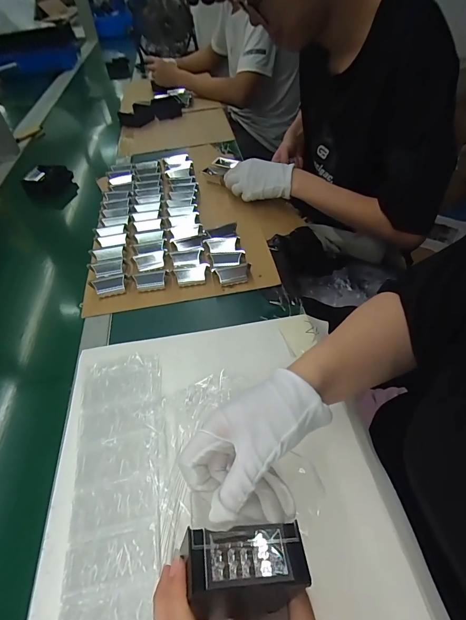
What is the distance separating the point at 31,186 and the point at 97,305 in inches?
22.87

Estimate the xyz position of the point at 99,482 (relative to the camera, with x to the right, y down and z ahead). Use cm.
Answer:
(-14.1, 18.3, 35.9)

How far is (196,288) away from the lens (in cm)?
58.3

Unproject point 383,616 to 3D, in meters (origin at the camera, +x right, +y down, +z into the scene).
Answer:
(0.128, 0.261, 0.288)

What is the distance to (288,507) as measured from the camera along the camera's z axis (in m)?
0.270

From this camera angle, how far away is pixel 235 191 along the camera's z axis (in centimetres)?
75.8

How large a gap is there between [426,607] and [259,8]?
938 millimetres

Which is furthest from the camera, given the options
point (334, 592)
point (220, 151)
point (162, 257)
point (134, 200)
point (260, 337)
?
point (220, 151)

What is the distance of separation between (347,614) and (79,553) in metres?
0.243

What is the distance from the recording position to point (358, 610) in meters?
0.288

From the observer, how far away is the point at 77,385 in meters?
0.455

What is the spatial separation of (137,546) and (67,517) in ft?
0.263

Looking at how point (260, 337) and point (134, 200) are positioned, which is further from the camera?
point (134, 200)

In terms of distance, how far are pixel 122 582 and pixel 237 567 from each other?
0.407ft

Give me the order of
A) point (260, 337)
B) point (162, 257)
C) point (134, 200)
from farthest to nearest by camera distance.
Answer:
point (134, 200)
point (162, 257)
point (260, 337)

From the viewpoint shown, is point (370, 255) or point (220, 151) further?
point (220, 151)

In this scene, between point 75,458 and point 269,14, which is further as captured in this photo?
point 269,14

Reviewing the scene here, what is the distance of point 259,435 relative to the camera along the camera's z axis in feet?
0.874

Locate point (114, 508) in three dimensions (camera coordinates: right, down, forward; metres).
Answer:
(-0.119, 0.200, 0.341)

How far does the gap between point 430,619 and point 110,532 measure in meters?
0.293

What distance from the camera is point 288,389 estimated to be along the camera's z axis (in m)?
0.289

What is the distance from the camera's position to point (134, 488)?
1.157ft

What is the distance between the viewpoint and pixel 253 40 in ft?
4.690
